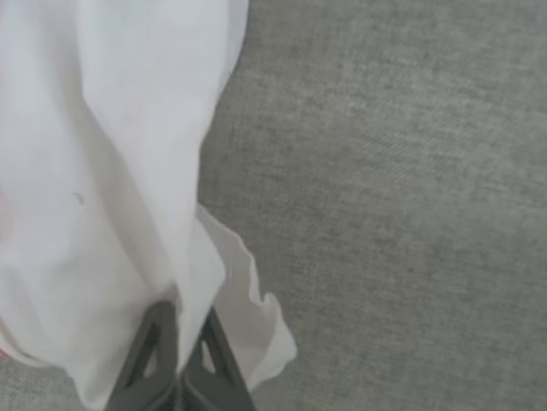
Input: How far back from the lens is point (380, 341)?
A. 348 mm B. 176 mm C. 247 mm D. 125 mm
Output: D
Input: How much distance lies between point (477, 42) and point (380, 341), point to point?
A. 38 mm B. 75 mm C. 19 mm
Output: B
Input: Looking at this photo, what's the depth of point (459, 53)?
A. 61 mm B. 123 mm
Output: B
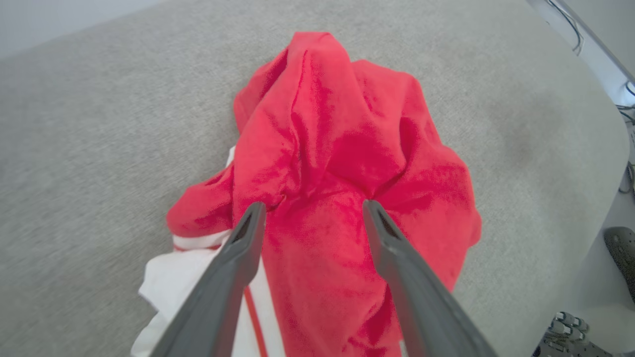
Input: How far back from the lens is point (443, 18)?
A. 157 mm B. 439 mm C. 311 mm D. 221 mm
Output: C
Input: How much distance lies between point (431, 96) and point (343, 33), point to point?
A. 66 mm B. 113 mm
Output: B
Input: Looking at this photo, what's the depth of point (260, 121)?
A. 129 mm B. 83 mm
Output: A
